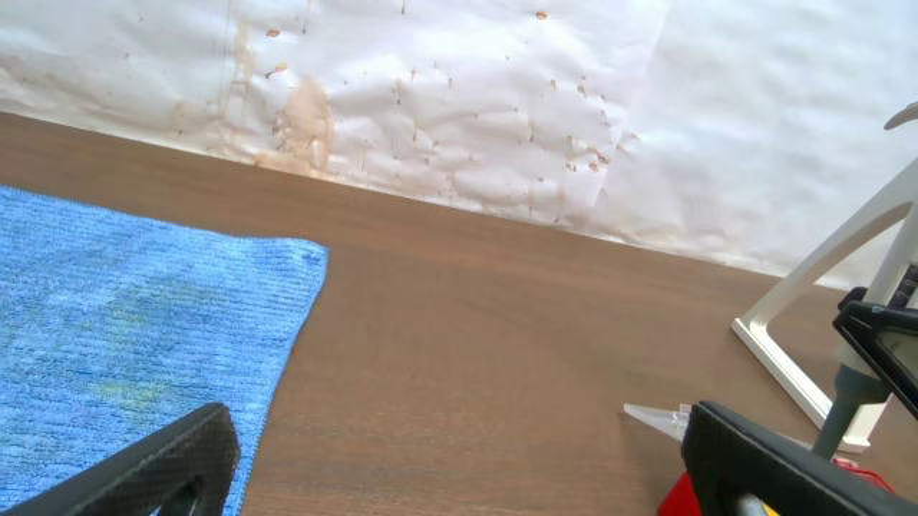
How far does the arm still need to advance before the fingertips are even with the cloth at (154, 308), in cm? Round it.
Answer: 19
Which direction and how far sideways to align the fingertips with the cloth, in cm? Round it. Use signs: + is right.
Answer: -22
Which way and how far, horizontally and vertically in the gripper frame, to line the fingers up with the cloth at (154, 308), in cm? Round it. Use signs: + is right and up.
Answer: -22, -10
